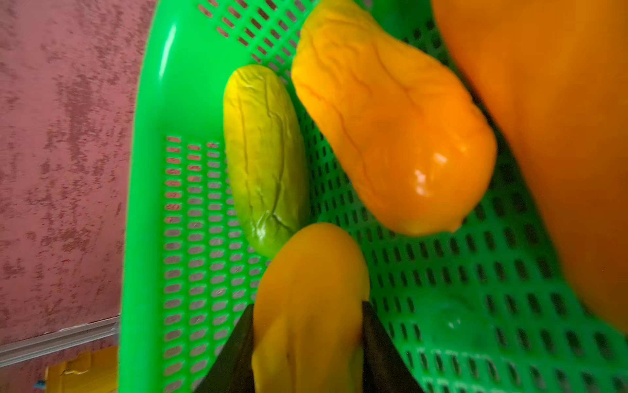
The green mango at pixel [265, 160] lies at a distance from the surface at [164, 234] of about 70 mm.
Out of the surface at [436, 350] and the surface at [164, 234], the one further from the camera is the surface at [164, 234].
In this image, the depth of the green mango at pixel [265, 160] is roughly 125 mm.
